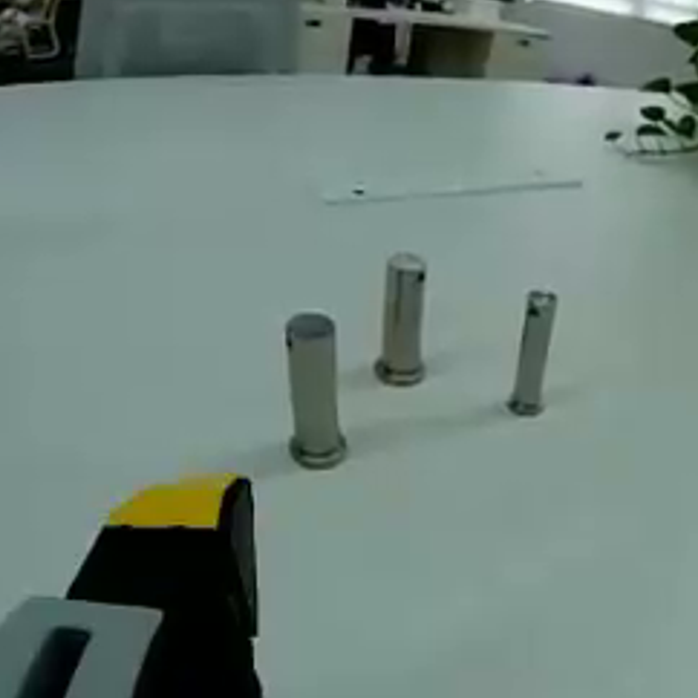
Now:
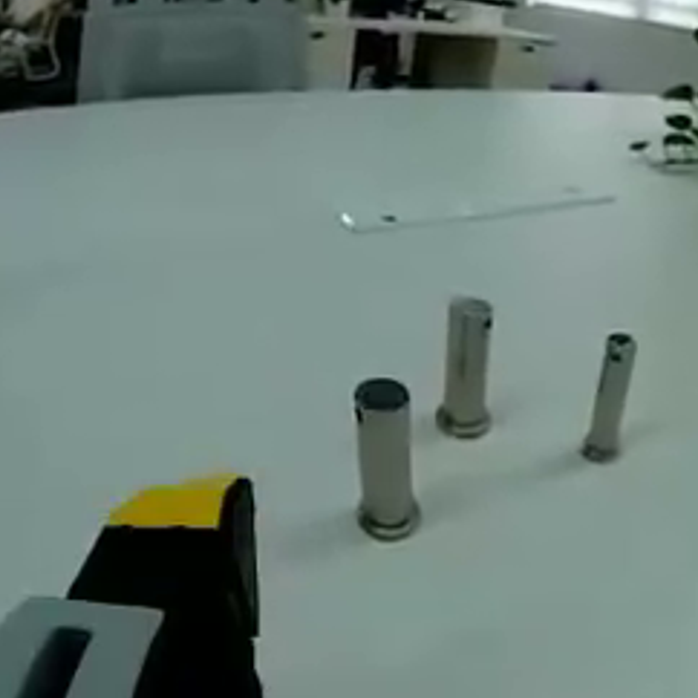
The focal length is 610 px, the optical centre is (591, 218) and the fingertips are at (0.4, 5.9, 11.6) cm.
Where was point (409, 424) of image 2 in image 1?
[334, 357]
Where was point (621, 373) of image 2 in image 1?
[541, 328]
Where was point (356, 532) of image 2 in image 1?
[287, 460]
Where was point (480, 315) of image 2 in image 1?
[413, 269]
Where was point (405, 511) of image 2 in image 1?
[331, 442]
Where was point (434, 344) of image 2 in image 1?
[383, 304]
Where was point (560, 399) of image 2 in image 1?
[493, 355]
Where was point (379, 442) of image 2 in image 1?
[307, 373]
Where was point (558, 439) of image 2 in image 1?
[487, 392]
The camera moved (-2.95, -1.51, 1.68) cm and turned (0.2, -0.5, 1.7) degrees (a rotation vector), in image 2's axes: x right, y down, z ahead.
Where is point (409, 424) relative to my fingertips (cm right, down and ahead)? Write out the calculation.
Match in image 1: (334, 357)
Lens distortion: too large to triangulate
Depth ≈ 19.5 cm
Right of the camera ≈ -6.3 cm
Down from the camera ≈ 7.1 cm
Offset = (right, down, depth) - fingertips = (-6.3, 7.1, 19.5) - (0.4, 5.9, 11.6) = (-6.7, 1.2, 7.9) cm
Between the fingers? no
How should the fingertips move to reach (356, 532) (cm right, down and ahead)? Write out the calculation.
Match in image 1: (287, 460)
Lens distortion: too large to triangulate
Depth ≈ 19.9 cm
Right of the camera ≈ -9.0 cm
Down from the camera ≈ 12.0 cm
Offset = (right, down, depth) - fingertips = (-9.0, 12.0, 19.9) - (0.4, 5.9, 11.6) = (-9.4, 6.1, 8.3) cm
Between the fingers? no
